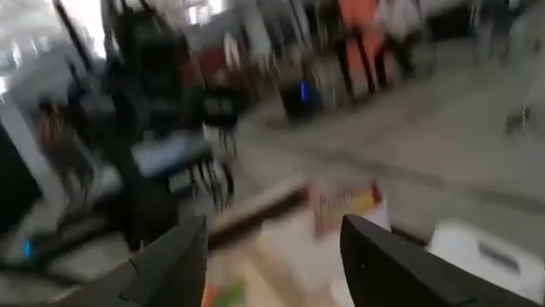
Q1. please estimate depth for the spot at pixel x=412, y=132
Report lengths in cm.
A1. Approximately 339.1 cm

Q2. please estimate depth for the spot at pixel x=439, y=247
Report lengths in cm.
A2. Approximately 51.0 cm

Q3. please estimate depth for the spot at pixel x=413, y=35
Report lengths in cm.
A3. Approximately 470.0 cm

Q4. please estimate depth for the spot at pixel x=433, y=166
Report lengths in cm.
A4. Approximately 265.1 cm

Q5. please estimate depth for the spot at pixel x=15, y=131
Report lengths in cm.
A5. Approximately 374.8 cm

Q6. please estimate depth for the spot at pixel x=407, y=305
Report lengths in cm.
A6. Approximately 7.1 cm

